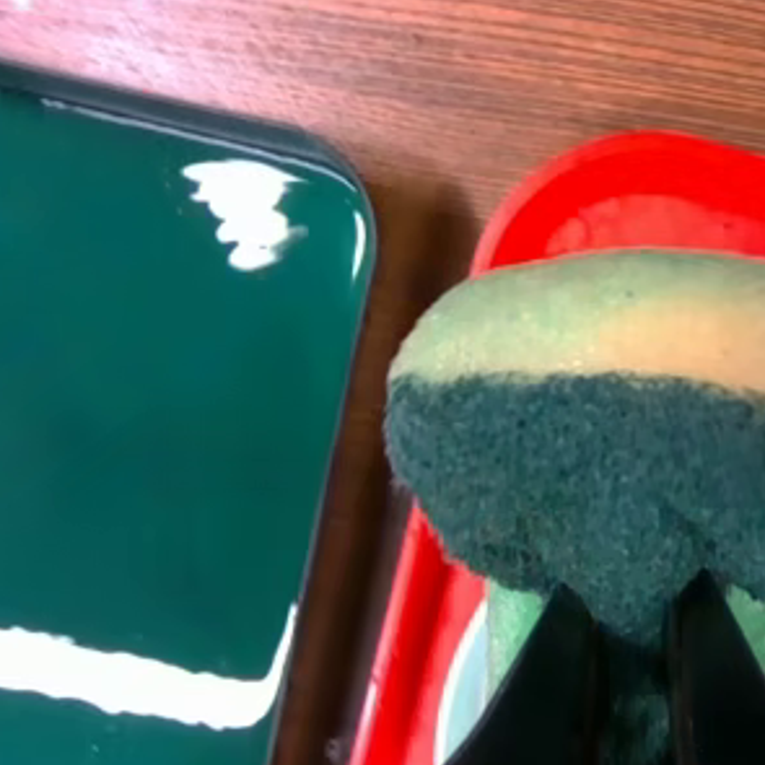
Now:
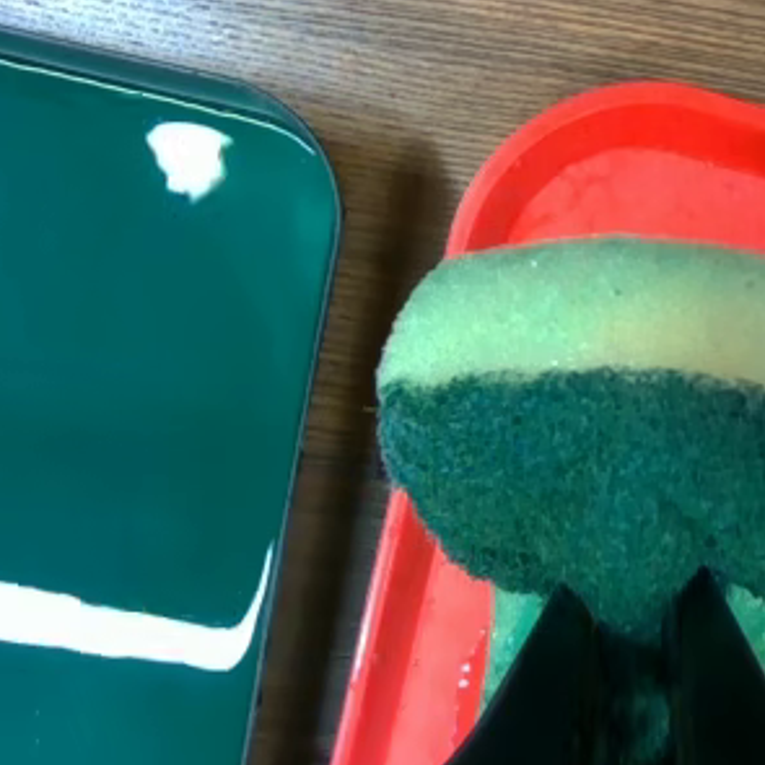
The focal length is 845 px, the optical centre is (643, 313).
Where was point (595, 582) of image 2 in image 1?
moved
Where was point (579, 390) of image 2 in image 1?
moved
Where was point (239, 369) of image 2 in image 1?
[287, 384]
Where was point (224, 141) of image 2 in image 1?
[283, 184]
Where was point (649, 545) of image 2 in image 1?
moved
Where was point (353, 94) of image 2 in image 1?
[394, 145]
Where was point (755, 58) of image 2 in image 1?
[749, 113]
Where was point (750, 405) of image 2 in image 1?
moved
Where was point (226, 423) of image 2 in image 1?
[273, 434]
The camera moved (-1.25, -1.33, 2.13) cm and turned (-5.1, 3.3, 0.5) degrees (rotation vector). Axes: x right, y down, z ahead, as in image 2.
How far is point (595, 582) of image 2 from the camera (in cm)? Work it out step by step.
Same point in image 1: it moved, so can't triangulate
Depth ≈ 8.4 cm
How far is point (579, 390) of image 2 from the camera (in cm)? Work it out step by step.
Same point in image 1: it moved, so can't triangulate
Depth ≈ 8.0 cm
